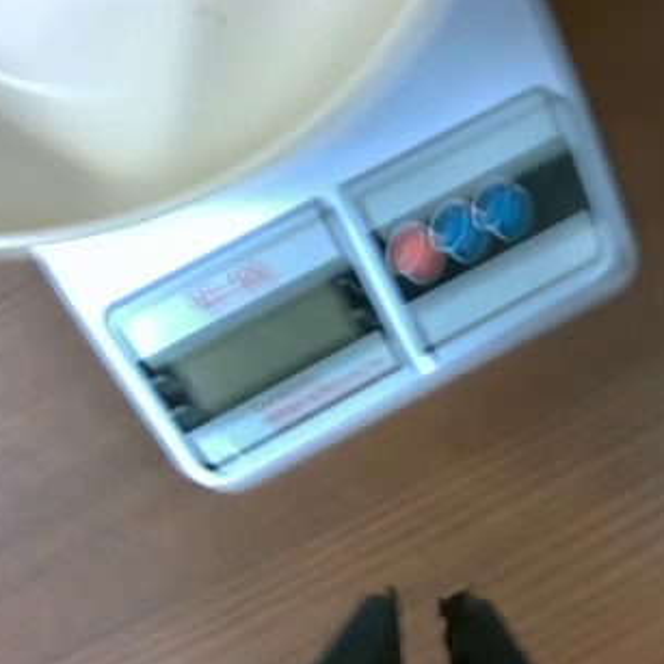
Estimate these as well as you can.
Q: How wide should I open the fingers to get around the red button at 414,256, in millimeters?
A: 16 millimeters
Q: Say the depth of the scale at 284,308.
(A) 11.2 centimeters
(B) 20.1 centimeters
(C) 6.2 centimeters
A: B
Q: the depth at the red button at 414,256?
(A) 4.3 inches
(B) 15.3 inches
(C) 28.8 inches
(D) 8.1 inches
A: D
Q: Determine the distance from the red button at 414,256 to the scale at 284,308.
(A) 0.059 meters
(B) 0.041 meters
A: B
